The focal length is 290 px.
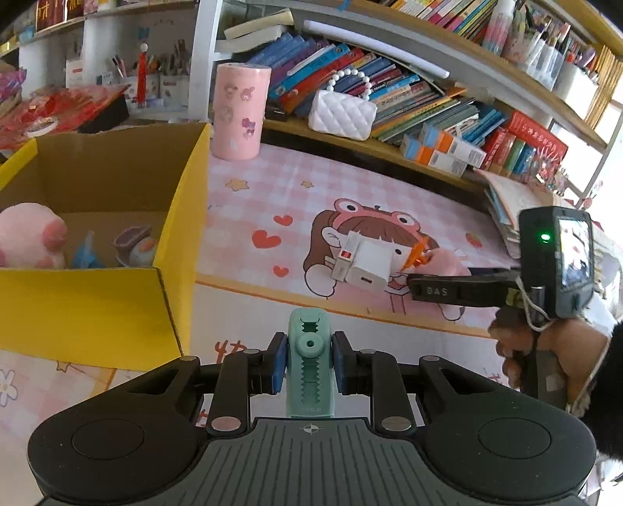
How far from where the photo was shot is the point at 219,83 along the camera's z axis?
37.3 centimetres

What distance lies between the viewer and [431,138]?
52.5cm

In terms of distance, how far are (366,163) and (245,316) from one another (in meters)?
0.448

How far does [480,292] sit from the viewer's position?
8.10 inches

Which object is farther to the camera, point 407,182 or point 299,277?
point 407,182

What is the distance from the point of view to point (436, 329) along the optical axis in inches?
11.76

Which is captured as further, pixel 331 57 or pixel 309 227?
pixel 331 57

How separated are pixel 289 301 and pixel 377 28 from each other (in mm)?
632

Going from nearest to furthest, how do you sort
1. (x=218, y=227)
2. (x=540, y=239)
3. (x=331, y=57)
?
(x=540, y=239) → (x=218, y=227) → (x=331, y=57)

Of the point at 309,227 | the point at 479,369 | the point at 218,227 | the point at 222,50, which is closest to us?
the point at 479,369

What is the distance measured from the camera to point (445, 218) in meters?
0.495

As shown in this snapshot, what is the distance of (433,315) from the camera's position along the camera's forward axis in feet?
1.028

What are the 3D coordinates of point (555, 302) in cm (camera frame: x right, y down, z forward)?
(16.5, 2.2, 14.4)

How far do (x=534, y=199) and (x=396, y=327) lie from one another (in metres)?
0.432

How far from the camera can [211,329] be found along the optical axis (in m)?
0.241

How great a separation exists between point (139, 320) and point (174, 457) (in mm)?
125

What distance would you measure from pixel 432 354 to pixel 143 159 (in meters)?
0.380

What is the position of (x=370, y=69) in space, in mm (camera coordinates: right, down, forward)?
(121, -416, 492)

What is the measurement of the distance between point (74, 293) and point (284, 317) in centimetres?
18.5

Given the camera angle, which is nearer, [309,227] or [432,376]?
[432,376]

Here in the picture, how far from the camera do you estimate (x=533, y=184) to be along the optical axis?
1.621 ft

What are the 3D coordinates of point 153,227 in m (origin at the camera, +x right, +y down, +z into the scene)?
(-0.191, -0.050, 0.311)

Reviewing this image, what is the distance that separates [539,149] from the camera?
20.50 inches
